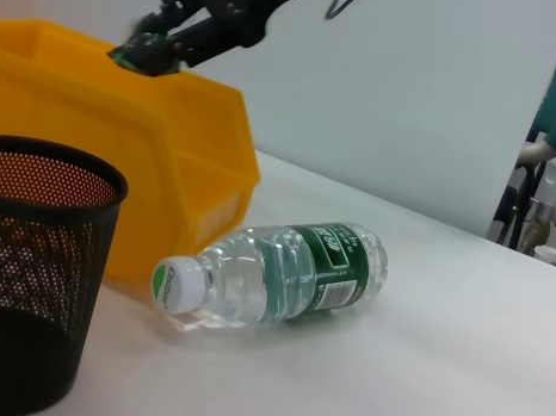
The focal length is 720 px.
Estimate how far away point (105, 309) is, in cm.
43.6
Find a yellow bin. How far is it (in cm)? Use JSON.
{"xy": [35, 79], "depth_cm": 44.8}
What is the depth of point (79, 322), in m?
0.339
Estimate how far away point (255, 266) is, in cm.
44.2
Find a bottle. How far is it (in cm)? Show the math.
Position in the image: (263, 273)
Edges: (265, 228), (273, 319)
Apparent span = √((273 − 265)² + (319 − 228)²) = 91 px
Physical span ≈ 5.7 cm
Depth = focal length × physical span ÷ apparent span = 720 × 5.7 ÷ 91 = 45.1 cm
